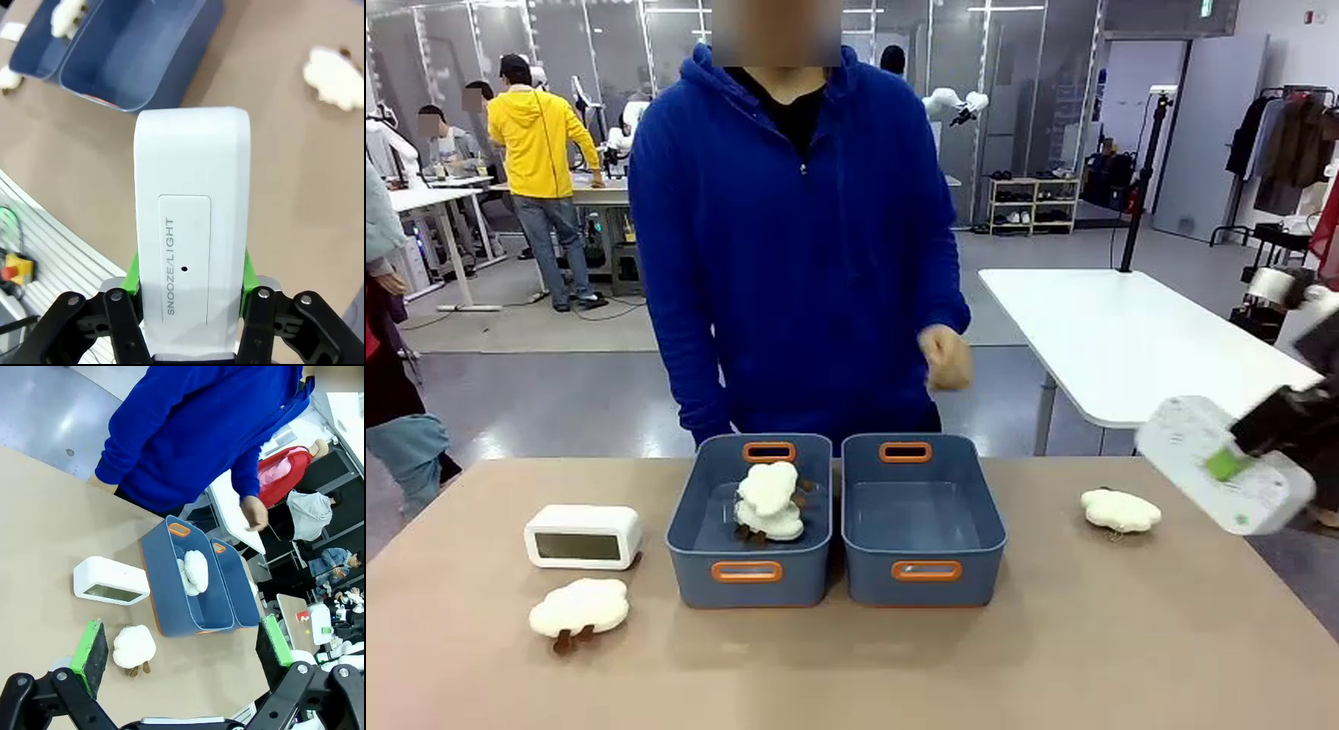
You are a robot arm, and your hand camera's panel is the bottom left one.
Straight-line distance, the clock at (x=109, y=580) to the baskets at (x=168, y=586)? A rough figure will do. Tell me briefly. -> As the crow flies, the clock at (x=109, y=580) to the baskets at (x=168, y=586) is 0.17 metres.
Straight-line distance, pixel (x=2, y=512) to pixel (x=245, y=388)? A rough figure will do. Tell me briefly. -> As the crow flies, pixel (x=2, y=512) to pixel (x=245, y=388) is 0.53 metres.
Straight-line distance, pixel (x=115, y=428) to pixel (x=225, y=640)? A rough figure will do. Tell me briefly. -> As the crow flies, pixel (x=115, y=428) to pixel (x=225, y=640) is 0.65 metres.
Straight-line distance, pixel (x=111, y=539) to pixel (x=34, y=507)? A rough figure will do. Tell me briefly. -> As the crow flies, pixel (x=111, y=539) to pixel (x=34, y=507) is 0.19 metres.
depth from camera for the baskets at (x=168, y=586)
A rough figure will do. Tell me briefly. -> The range from the camera to the baskets at (x=168, y=586) is 0.58 metres.
